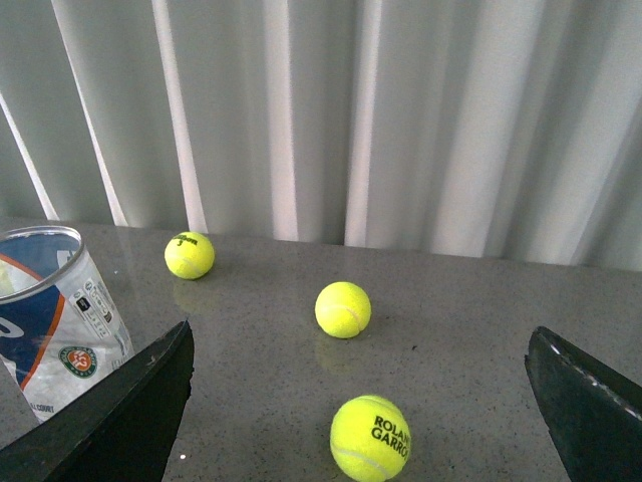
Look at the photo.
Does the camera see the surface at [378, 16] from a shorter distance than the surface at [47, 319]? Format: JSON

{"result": false}

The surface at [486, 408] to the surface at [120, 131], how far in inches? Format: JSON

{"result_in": 25.2}

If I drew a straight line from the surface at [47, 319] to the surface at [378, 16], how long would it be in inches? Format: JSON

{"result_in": 18.8}

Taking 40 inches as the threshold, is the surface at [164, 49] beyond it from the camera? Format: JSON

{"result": false}

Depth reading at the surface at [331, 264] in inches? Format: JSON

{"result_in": 25.0}

